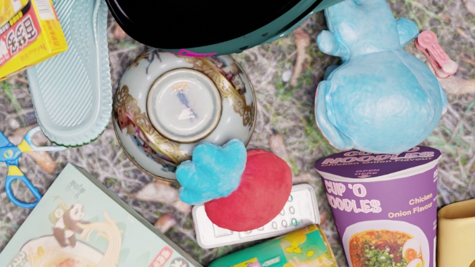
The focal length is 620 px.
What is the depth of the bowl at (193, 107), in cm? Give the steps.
Edges: (112, 112), (257, 112)
Physical size ≈ 14.9 cm
Apparent size = 257 − 112 = 145 px
Distance = focal length × physical size ÷ apparent size = 620 × 14.9 ÷ 145 = 63.7 cm
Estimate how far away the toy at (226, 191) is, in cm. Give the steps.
Edges: (176, 176), (292, 176)
Physical size ≈ 11.4 cm
Apparent size = 292 − 176 = 116 px
Distance = focal length × physical size ÷ apparent size = 620 × 11.4 ÷ 116 = 60.9 cm
